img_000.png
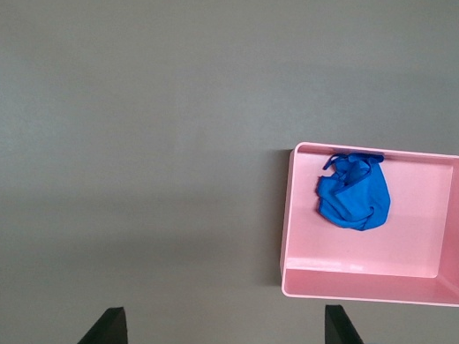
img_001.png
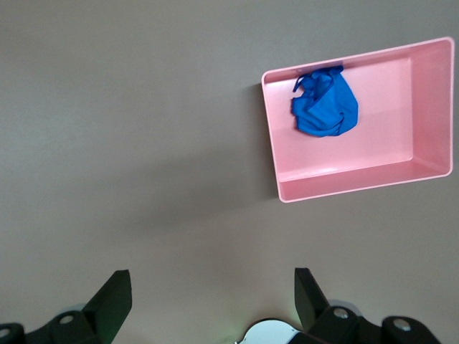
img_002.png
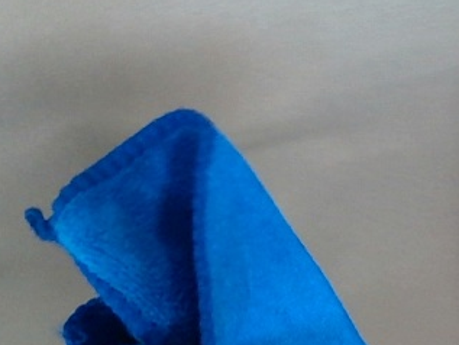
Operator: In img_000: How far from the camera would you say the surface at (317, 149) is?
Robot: around 56.9 centimeters
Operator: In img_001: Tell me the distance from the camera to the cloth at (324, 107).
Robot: around 53.2 centimeters
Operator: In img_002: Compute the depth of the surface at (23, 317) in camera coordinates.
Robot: around 27.5 centimeters
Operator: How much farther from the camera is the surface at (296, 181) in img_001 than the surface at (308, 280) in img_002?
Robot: 45.0 centimeters
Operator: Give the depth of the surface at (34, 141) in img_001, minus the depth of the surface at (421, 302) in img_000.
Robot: 9.2 centimeters
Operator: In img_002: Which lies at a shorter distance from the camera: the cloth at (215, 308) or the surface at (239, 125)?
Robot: the cloth at (215, 308)
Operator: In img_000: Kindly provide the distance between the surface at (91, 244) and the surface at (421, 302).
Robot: around 57.8 centimeters
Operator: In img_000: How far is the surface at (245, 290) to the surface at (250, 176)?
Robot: around 21.5 centimeters
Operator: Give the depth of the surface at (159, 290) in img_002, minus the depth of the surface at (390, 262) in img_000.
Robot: -47.3 centimeters
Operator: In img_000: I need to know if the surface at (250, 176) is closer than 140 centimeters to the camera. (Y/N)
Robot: Y
